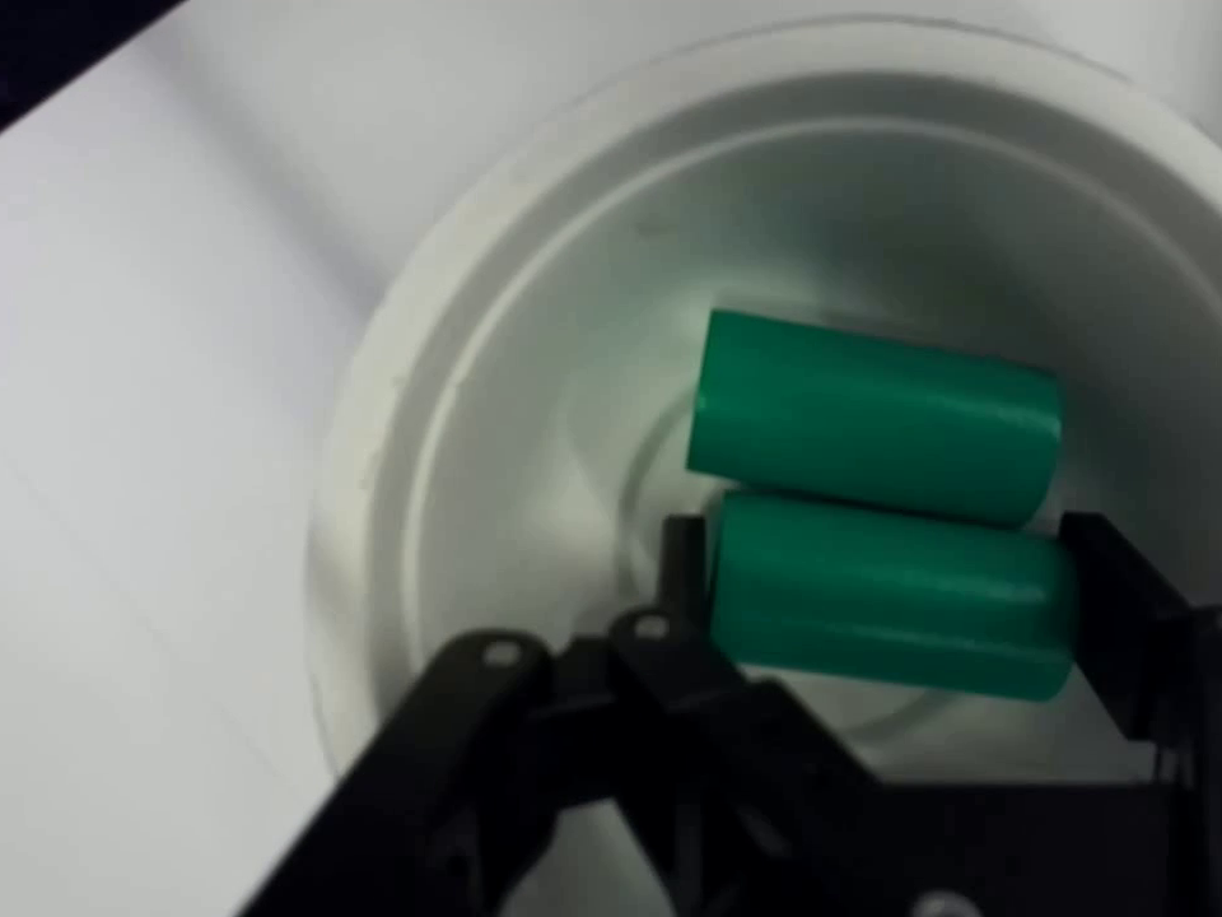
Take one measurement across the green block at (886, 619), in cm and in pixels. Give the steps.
Physical size ≈ 2.8 cm
Endpoints: (878, 680), (901, 515)
Apparent size = √((901 − 878)² + (680 − 515)²) = 167 px
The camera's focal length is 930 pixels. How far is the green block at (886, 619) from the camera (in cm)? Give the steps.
Distance from the camera = focal length × physical size / apparent size = 930 × 2.8 / 167 = 15.6 cm
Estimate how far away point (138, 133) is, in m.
0.179
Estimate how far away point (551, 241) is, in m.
0.134
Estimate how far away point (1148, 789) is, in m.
0.096
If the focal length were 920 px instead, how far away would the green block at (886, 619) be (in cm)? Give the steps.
Distance from the camera = focal length × physical size / apparent size = 920 × 2.8 / 167 = 15.4 cm
